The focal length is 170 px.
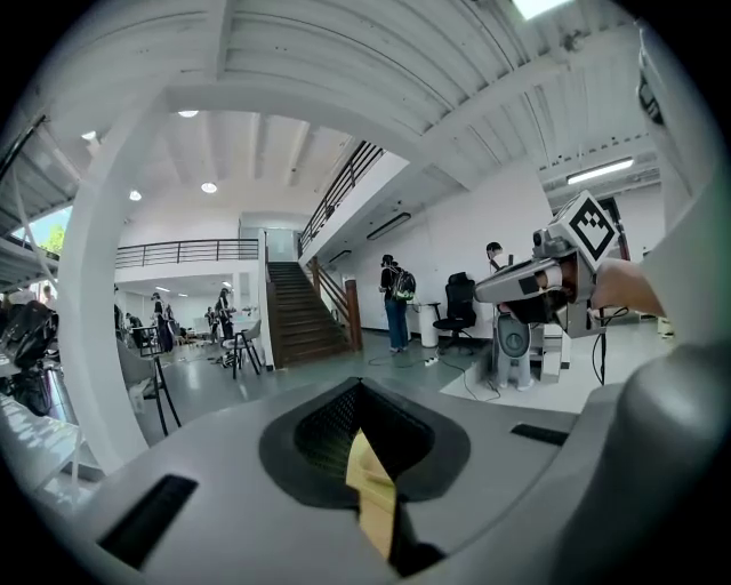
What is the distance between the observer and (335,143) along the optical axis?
4.571 metres

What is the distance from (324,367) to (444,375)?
1558mm

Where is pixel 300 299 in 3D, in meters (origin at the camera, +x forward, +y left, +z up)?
(4.094, 1.502, -0.160)

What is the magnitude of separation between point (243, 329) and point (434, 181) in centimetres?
377.9

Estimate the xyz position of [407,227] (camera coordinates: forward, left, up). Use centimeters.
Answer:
(341.4, -93.9, 137.2)

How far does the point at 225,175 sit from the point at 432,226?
7348 millimetres

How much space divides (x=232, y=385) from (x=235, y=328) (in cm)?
98.6

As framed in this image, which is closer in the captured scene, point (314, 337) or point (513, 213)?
point (513, 213)

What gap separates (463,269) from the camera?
8.358 feet

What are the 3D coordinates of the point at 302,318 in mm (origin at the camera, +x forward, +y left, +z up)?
(3477, 1256, -519)

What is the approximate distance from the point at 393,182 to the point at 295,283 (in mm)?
3830

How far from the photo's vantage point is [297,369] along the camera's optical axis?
2223 mm

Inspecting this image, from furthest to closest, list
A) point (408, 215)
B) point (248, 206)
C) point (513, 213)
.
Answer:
point (248, 206), point (408, 215), point (513, 213)

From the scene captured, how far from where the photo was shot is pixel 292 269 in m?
5.700

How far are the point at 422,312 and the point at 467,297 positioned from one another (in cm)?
74.9

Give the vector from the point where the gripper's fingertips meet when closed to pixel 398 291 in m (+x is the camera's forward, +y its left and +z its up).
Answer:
(2.435, -0.528, 0.076)

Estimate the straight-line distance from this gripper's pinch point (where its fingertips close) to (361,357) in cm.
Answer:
266.1

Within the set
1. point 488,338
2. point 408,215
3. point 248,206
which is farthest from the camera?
point 248,206

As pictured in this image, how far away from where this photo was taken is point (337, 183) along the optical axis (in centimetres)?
373.4

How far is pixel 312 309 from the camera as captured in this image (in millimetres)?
3888

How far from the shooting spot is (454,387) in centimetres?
144.1

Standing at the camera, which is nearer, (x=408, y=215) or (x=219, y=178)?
(x=408, y=215)

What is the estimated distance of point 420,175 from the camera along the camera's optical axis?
2204mm

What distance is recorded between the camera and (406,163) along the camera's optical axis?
65.98 inches

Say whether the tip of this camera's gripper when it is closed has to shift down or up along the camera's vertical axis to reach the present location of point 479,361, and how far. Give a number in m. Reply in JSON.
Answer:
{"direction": "down", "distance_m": 0.762}

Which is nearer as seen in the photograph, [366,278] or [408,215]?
[408,215]

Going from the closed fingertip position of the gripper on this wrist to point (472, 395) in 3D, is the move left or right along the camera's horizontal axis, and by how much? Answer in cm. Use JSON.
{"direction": "right", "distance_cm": 117.9}
